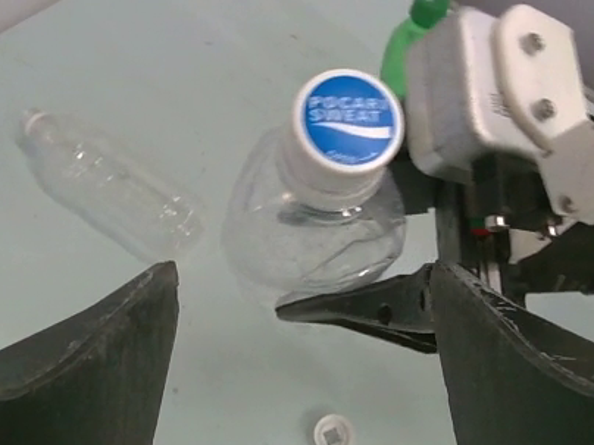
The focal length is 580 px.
Query: Tell me how far into the scene point x=199, y=163 sits, measured from the camera.
A) 6 centimetres
B) 12 centimetres
C) 27 centimetres
D) 58 centimetres
Result: D) 58 centimetres
Query: point x=346, y=323 further from lens than point x=505, y=106
A) No
B) Yes
Result: B) Yes
Query: Compute the norm of the vector from point x=199, y=163 to point x=188, y=191.
A) 9 centimetres
B) 3 centimetres
C) 16 centimetres
D) 6 centimetres
Result: B) 3 centimetres
Query: I'm trying to figure out if point x=518, y=319 or point x=188, y=191 is closer to the camera. Which?
A) point x=518, y=319
B) point x=188, y=191
Result: A) point x=518, y=319
